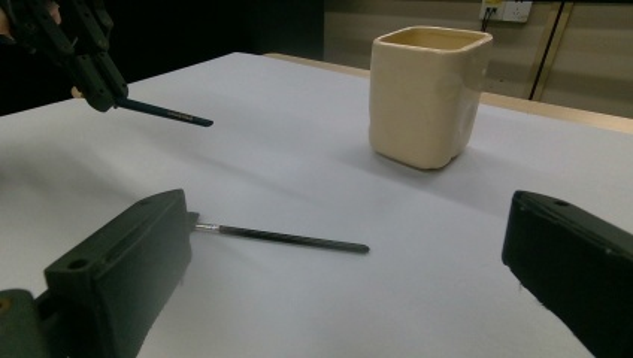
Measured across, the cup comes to 9.7 cm.
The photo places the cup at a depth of 25.6 cm.
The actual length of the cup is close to 13.8 cm.
